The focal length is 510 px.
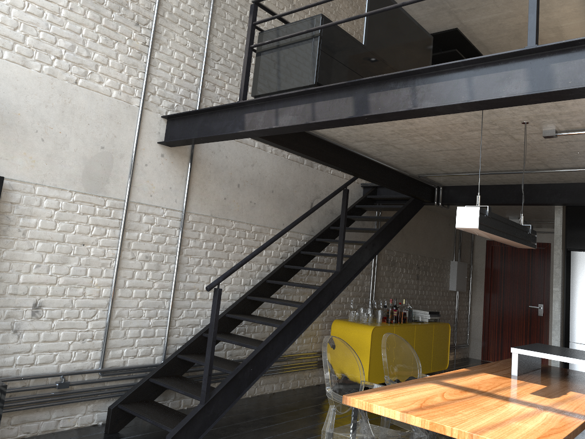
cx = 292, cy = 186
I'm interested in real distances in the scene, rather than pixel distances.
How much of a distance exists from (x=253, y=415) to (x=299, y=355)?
125 centimetres

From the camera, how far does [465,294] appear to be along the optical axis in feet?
31.0

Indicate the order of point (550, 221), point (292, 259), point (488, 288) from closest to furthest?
point (292, 259)
point (550, 221)
point (488, 288)

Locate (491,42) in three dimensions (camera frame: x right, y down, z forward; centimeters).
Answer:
(327, -237, 834)

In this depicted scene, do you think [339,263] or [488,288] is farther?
[488,288]

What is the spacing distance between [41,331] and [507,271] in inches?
323

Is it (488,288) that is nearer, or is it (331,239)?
(331,239)

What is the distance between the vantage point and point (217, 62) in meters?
4.87

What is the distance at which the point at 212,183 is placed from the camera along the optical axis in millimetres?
4780

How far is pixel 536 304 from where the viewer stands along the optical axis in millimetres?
8964

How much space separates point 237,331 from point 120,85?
2.57 metres

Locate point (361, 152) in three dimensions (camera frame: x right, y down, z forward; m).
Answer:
(0.65, -0.32, 4.77)

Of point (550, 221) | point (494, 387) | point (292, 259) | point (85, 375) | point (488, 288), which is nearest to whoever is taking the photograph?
point (494, 387)

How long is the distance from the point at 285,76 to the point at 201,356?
237cm

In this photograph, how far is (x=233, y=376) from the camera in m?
3.68

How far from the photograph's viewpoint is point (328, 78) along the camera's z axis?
353 cm

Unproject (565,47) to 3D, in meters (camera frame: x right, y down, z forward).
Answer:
(1.29, -0.65, 2.38)

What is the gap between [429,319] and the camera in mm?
7031

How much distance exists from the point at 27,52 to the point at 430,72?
2.72 meters

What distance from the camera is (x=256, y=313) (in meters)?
5.20

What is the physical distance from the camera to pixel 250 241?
16.9ft

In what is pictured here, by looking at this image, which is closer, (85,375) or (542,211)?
(85,375)

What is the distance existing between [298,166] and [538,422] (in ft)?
12.4
